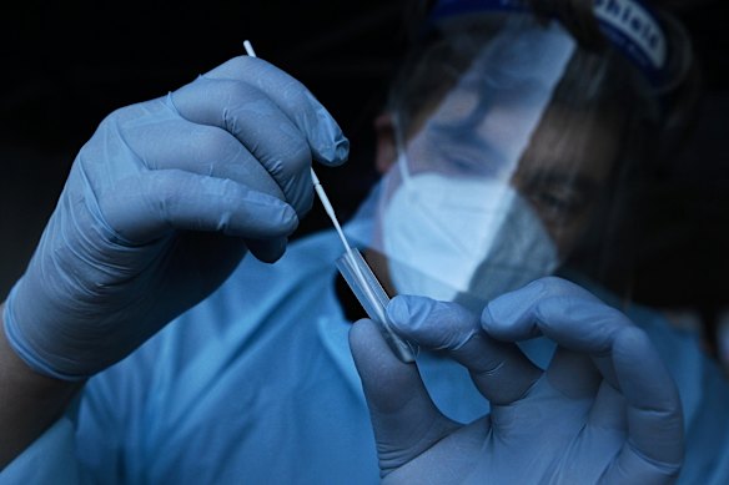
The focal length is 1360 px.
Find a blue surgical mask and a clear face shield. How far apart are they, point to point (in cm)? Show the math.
Blue surgical mask: at (462, 238), depth ~ 90.0 cm
Clear face shield: at (488, 172), depth ~ 93.1 cm
Gap across the image ~ 5.0 cm
Depth gap = 93.1 - 90.0 = 3.1 cm
Distance = sqrt(gap across the image**2 + depth gap**2) = sqrt(5.0**2 + 3.1**2) = 5.9 cm
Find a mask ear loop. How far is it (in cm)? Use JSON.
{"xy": [401, 150], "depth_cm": 97.3}
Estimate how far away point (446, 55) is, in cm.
102.9
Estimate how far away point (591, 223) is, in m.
1.027
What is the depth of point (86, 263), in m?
0.688
